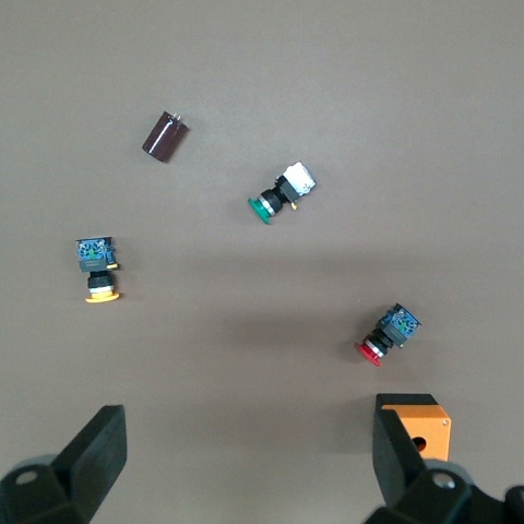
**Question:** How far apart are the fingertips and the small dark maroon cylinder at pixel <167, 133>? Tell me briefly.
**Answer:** The fingertips are 39.9 cm from the small dark maroon cylinder at pixel <167, 133>.

